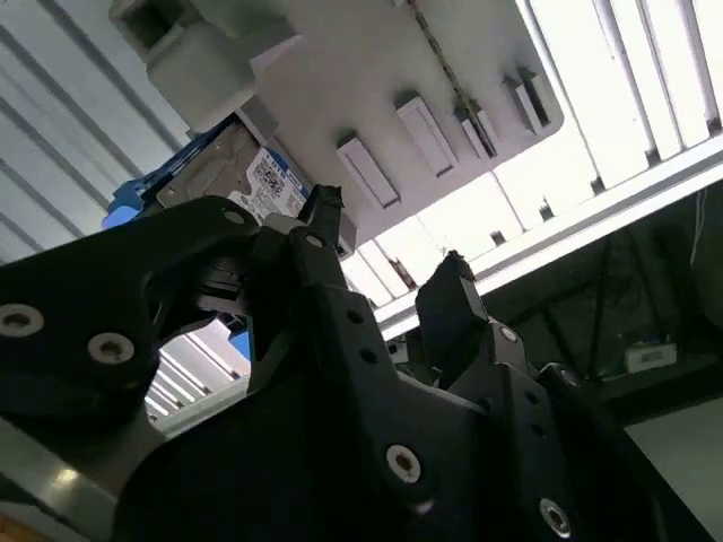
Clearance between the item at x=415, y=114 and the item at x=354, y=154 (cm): 2.9 cm
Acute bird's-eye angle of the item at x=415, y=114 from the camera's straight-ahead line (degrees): 39°
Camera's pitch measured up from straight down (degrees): 33°
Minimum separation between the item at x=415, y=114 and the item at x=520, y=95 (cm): 4.6 cm
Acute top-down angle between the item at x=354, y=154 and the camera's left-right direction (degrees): 56°
